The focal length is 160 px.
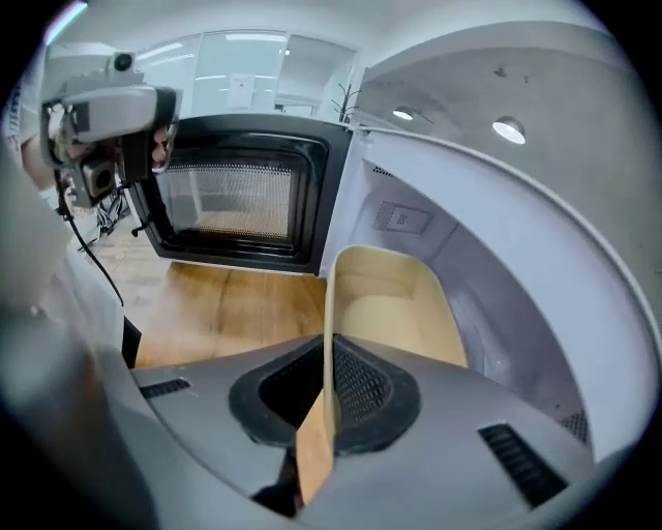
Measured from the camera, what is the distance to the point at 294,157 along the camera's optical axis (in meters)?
0.15

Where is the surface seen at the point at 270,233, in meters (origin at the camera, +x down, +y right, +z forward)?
(-0.045, -0.096, 0.234)

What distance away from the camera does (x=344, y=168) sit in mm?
157

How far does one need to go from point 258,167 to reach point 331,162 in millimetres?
90

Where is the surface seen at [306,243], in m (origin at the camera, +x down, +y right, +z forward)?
(-0.027, -0.038, 0.234)

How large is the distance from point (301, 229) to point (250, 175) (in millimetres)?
100

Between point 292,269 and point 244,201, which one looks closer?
point 244,201

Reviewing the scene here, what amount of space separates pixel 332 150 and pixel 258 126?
8.4 cm

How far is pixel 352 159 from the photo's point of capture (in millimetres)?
149

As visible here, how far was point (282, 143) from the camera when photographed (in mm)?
140

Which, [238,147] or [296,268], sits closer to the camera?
[238,147]

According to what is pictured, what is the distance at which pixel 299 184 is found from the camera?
0.18m

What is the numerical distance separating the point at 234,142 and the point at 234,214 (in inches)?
4.28

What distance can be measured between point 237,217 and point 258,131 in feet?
0.43

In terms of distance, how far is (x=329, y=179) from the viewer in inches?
6.65

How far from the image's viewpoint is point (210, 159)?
148 millimetres

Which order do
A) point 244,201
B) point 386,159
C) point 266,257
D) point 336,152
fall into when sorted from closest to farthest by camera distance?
point 386,159
point 336,152
point 244,201
point 266,257

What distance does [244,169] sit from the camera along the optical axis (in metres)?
0.17

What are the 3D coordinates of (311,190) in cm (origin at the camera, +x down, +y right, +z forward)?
(-8.6, -2.4, 18.0)

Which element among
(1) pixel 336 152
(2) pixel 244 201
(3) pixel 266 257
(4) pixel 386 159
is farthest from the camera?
(3) pixel 266 257

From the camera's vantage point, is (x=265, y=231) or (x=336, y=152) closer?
(x=336, y=152)

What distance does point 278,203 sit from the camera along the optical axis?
0.20 meters

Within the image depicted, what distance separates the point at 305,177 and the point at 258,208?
0.09 metres
